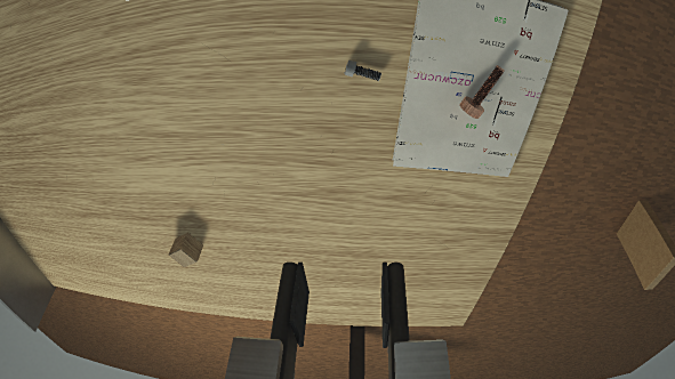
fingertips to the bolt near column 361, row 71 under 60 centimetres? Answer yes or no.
yes
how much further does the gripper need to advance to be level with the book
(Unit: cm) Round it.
24
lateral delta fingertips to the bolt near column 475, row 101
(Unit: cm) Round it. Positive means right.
12
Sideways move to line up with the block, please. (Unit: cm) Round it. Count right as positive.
-26
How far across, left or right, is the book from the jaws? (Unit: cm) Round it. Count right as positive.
10
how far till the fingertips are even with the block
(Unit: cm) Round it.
23
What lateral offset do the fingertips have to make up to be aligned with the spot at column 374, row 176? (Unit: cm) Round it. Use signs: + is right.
2
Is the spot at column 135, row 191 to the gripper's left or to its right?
left
